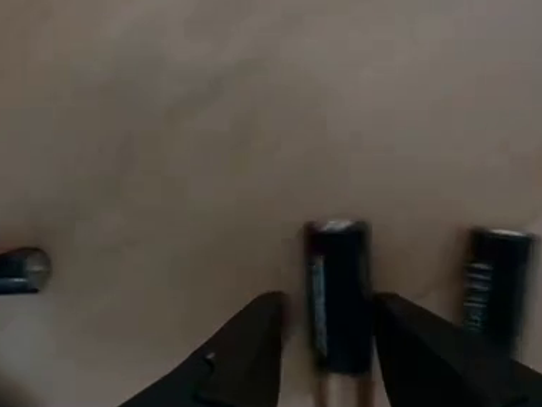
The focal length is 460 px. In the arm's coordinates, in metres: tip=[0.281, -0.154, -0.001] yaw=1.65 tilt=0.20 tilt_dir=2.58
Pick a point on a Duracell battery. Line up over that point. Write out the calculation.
Duracell battery: pixel (340, 290)
Going straight down, the gripper lands at: (326, 311)
Offset right in the picture ≈ 0.002 m
Offset up in the picture ≈ 0.007 m
Picture right, in the arm's axes = (cos(yaw), sin(yaw)) = (cos(1.65), sin(1.65)) = (-0.079, 0.997)
Picture up, in the arm's axes = (-sin(yaw), cos(yaw)) = (-0.997, -0.079)
Move = offset right × picture right + offset up × picture up = 0.002 × (-0.079, 0.997) + 0.007 × (-0.997, -0.079) = (-0.007, 0.001) m
Target = tip + move = (0.281, -0.154) + (-0.007, 0.001) = (0.274, -0.153) m
Length of the move = √((-0.007)² + 0.001²) = 0.007 m
Lined up already (within 0.02 m)? 0.007 < 0.02, so yes
